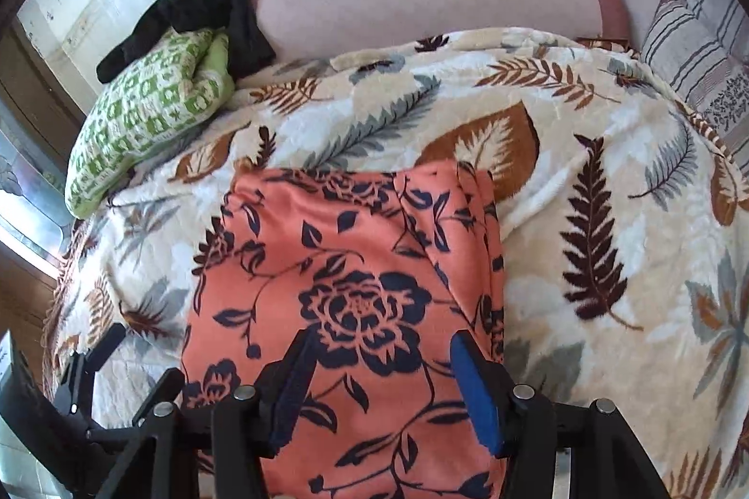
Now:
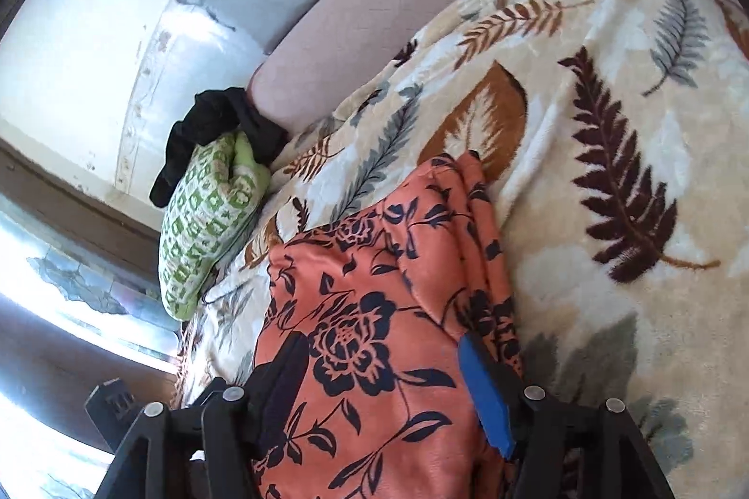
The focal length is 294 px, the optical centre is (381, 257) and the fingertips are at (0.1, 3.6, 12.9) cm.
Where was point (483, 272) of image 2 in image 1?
[490, 280]
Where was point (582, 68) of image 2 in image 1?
[594, 153]
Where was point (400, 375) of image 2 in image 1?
[428, 362]
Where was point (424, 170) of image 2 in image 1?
[449, 167]
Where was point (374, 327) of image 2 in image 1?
[402, 309]
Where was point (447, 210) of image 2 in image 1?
[470, 215]
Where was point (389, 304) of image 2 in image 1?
[422, 292]
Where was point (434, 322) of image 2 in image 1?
[467, 321]
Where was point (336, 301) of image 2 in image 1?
[330, 261]
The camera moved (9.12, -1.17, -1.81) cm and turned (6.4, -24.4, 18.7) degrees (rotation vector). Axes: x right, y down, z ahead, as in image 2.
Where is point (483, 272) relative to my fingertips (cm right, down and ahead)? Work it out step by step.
Match in image 1: (490, 280)
Lens distortion: small
Corrected for the turn = (490, 280) rotated by (-6.4, 24.4, -18.7) degrees = (681, 252)
Parallax in x = 681 - 483 = 198 px
Pixels from centre = 681 - 381 = 300 px
Depth = (focal length * move right - pixels from centre * move ahead) / parallax = (294 * 9.12 - 300 * (-1.81)) / 198 = (2681.28 - (-543)) / 198 = 3224.28 / 198 = 16.3 cm
Right of the camera: about 5.9 cm
Down from the camera: about 0.9 cm
Offset = (right, down, depth) - fingertips = (5.9, 0.9, 16.3) - (0.1, 3.6, 12.9) = (5.8, -2.7, 3.4) cm
Would the fingertips close on that exact spot? no
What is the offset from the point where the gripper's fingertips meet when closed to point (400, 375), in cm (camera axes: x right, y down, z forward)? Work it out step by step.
Match in image 1: (428, 362)
Lens distortion: small
Corrected for the turn = (428, 362) rotated by (-6.4, 24.4, -18.7) degrees = (630, 378)
Parallax in x = 630 - 400 = 230 px
Pixels from centre = 630 - 381 = 249 px
Depth = (focal length * move right - pixels from centre * move ahead) / parallax = (294 * 9.12 - 249 * (-1.81)) / 230 = (2681.28 - (-450.69)) / 230 = 3131.97 / 230 = 13.6 cm
Right of the camera: about 0.9 cm
Down from the camera: about 5.8 cm
Offset = (right, down, depth) - fingertips = (0.9, 5.8, 13.6) - (0.1, 3.6, 12.9) = (0.8, 2.2, 0.7) cm
Would the fingertips close on that exact spot? no
